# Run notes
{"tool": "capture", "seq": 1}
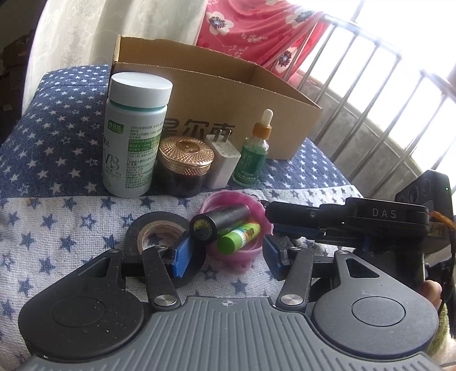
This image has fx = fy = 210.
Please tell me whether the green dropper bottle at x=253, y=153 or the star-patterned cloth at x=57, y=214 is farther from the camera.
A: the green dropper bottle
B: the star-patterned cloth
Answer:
A: the green dropper bottle
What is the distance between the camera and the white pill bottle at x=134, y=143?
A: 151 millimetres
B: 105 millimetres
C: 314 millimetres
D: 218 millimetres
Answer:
A: 151 millimetres
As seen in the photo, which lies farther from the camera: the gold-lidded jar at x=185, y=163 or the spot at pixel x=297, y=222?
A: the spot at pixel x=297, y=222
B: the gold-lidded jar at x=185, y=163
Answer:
B: the gold-lidded jar at x=185, y=163
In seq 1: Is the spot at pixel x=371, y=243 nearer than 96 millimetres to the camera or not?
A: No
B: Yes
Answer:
A: No
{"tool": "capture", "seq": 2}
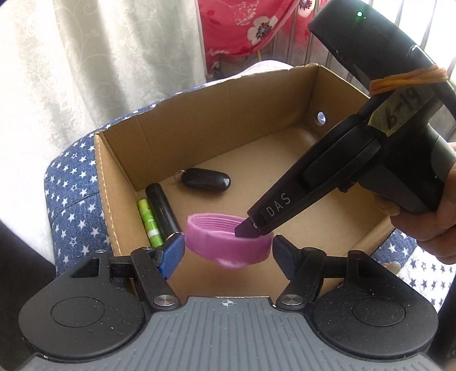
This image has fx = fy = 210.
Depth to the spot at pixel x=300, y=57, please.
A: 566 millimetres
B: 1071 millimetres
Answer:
B: 1071 millimetres
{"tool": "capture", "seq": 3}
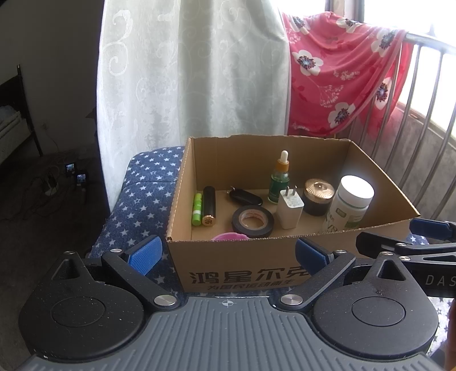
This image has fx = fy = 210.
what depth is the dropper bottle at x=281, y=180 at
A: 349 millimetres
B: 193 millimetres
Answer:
A: 349 millimetres
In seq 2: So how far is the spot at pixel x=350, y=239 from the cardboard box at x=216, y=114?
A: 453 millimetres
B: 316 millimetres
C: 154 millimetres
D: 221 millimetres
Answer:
D: 221 millimetres
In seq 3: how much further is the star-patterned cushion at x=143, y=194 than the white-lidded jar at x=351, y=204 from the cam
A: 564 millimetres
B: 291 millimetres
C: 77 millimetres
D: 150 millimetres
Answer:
D: 150 millimetres
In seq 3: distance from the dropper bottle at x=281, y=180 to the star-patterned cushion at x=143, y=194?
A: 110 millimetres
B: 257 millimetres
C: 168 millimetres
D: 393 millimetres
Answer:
B: 257 millimetres
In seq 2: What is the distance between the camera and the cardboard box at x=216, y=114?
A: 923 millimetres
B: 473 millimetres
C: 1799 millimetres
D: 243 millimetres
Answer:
D: 243 millimetres
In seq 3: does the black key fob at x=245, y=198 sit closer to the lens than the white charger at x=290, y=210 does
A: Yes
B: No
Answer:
B: No
